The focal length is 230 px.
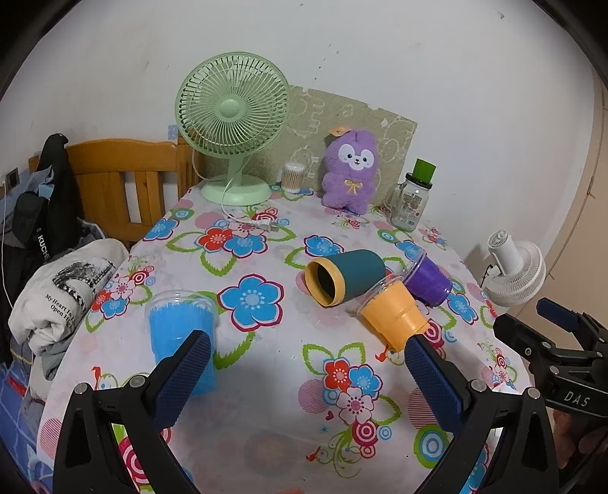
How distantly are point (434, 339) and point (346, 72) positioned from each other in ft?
2.063

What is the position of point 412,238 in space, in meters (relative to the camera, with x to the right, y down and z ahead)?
(0.270, -0.064, 0.545)

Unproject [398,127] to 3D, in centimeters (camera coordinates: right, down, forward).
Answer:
(25.7, -38.1, 53.5)

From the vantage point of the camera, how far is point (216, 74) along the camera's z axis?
0.938ft

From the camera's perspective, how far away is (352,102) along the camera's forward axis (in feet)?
1.632

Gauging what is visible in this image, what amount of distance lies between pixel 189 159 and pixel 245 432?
62.3 cm

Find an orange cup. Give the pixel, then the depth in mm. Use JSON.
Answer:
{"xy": [393, 315], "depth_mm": 251}

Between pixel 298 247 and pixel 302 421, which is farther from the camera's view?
pixel 298 247

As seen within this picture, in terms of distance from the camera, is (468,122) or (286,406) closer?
(286,406)

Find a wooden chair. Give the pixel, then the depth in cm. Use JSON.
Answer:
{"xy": [122, 179], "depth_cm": 55.0}

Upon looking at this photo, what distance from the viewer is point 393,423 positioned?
191 millimetres

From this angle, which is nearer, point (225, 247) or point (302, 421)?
point (302, 421)

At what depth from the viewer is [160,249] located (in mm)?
329

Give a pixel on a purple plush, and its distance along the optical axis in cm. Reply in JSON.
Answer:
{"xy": [352, 169], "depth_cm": 52.3}

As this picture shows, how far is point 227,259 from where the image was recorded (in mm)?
345

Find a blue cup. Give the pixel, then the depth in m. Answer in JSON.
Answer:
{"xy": [179, 334], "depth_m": 0.170}

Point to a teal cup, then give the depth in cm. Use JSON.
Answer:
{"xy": [344, 276], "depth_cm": 28.5}

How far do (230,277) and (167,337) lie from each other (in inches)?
6.27

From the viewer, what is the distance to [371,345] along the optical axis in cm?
27.3

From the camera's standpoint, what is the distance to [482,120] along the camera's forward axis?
483 mm

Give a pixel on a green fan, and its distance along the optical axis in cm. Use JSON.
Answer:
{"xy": [232, 122], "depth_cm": 34.1}

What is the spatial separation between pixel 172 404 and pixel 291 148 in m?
0.628

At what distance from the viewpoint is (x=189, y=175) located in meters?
0.557
